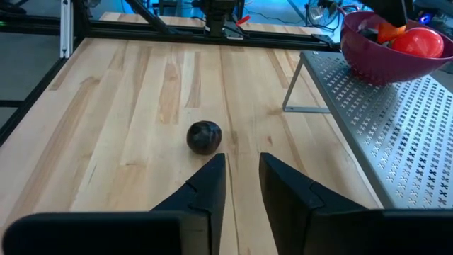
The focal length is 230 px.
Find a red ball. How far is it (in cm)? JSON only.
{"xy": [419, 42], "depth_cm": 28.8}
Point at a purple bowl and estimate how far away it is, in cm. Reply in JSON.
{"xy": [383, 66], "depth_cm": 30.4}
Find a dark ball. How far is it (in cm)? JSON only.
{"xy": [205, 131], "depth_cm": 36.5}
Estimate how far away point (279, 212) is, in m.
0.080
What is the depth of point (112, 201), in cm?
32.5
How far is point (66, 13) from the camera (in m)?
0.569
